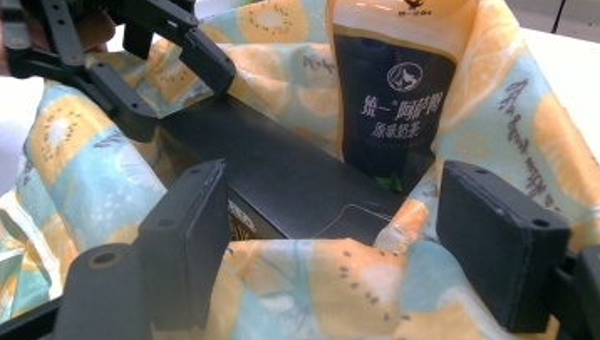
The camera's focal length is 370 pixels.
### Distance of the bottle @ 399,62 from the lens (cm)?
approximately 12.6cm

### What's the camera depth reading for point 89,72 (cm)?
approximately 17.7cm

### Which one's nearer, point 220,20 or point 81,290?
point 81,290

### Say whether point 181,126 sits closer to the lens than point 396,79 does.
no

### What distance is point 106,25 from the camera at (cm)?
approximately 22.0cm

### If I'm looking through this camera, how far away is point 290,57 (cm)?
approximately 20.1cm

